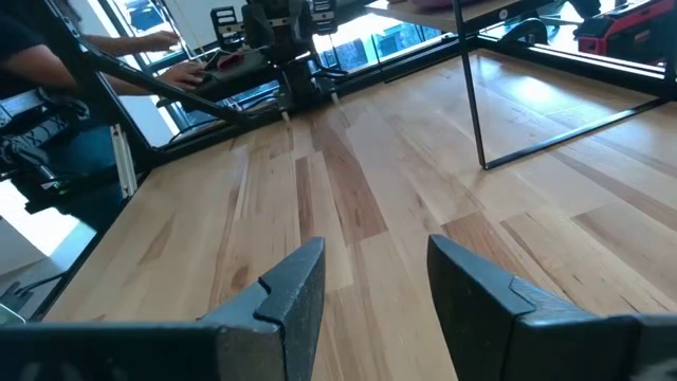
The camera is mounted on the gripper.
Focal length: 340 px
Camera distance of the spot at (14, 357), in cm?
~3.5 cm.
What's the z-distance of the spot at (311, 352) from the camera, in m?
~0.083 m.
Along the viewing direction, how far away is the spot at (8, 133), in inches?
~26.8 in.
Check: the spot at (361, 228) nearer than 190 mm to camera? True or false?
False.
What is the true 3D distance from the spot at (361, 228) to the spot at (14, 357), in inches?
~12.4 in.
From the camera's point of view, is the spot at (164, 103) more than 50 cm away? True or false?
True.
